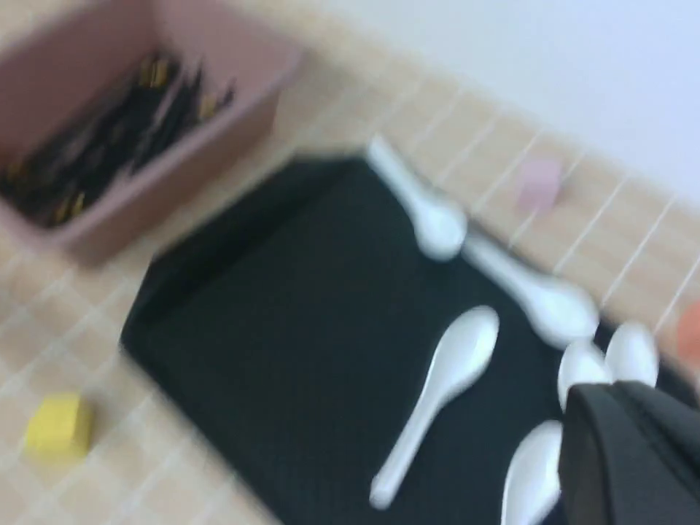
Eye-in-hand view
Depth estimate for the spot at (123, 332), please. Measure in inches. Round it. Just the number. 23
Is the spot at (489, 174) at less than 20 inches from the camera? No.
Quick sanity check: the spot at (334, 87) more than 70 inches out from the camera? No.
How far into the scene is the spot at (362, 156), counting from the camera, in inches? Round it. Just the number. 26
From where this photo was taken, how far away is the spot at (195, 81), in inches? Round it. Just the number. 29
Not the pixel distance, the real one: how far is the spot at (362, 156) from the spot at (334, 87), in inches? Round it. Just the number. 5
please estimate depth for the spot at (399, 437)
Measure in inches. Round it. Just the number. 20
